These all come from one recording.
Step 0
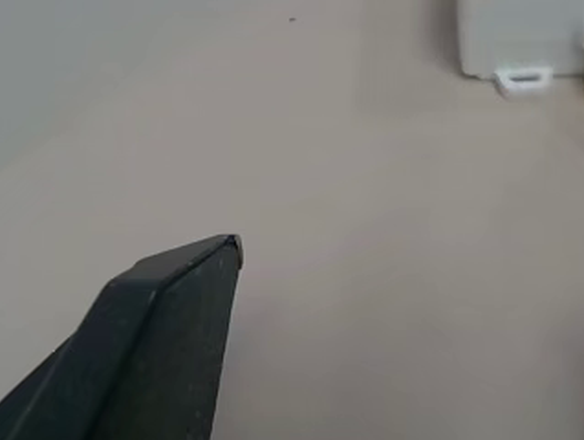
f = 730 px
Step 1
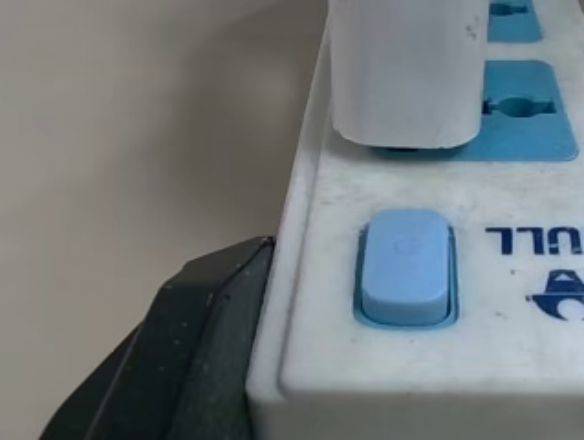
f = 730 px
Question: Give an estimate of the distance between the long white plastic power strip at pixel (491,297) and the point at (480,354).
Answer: Looks like 9 mm.

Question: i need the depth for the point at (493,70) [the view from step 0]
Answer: About 196 mm.

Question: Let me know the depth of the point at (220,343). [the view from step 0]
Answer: About 99 mm from the camera.

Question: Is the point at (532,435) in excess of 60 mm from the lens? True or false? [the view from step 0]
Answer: True.

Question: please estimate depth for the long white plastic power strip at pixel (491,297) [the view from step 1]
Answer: It's 89 mm away.

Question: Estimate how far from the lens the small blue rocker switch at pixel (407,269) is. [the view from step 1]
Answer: Maybe 89 mm.

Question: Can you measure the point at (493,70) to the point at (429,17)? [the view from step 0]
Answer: Best guess: 40 mm.

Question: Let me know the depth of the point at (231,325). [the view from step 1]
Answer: I'd estimate 86 mm.

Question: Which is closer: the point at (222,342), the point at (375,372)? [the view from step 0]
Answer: The point at (222,342) is closest.

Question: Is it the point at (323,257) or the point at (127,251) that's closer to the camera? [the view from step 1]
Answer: It's the point at (323,257).

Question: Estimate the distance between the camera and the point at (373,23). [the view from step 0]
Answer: Roughly 231 mm.

